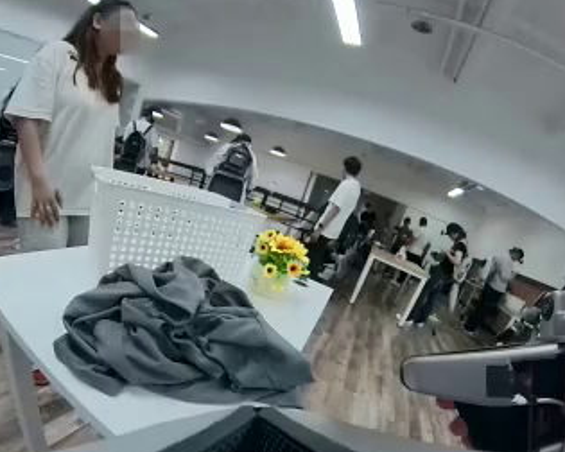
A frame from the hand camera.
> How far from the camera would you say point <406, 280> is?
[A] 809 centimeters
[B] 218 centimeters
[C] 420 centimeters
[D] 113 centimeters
C
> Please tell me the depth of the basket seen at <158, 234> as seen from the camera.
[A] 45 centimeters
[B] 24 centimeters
A
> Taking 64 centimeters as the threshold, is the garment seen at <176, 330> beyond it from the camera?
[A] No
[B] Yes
A
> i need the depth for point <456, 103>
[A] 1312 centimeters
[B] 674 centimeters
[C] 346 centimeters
C
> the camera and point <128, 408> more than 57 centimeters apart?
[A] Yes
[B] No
B
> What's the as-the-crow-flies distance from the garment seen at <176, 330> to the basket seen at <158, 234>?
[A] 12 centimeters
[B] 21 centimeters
B
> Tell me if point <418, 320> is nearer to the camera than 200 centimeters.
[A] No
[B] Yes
A
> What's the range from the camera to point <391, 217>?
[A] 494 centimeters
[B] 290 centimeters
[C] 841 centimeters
A
